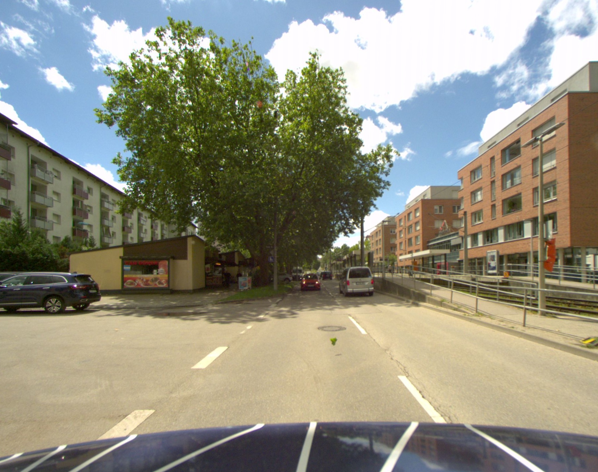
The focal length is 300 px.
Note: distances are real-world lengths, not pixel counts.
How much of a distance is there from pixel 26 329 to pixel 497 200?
3995cm

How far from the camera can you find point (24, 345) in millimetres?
7288

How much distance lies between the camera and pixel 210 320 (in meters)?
10.8

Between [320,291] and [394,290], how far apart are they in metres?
7.94

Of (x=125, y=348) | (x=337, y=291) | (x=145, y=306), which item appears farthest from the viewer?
(x=337, y=291)

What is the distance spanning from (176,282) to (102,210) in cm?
3728

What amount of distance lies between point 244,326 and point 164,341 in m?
2.56

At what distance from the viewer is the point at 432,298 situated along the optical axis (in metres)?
11.8

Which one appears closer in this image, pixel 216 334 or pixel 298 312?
pixel 216 334

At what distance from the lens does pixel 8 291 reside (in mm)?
12098

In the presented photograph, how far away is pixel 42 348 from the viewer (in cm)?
698

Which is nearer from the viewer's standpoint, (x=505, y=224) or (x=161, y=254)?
(x=161, y=254)

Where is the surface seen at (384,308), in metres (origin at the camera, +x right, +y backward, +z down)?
(3.67, -12.37, 3.12)

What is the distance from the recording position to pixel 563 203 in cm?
2451

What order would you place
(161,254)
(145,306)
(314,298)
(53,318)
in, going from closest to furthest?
(53,318)
(145,306)
(314,298)
(161,254)

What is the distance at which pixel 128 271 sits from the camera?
21.9m

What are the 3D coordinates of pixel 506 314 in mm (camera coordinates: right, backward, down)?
(6431, -8711, 2421)

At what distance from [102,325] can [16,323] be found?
3.25m

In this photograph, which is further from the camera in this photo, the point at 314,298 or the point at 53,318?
the point at 314,298

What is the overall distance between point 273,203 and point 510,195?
25655mm

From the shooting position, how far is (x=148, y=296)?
20.5 m

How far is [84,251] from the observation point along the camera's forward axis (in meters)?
26.8

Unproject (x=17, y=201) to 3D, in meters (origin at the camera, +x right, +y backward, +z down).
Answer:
(-28.73, -33.02, -3.28)
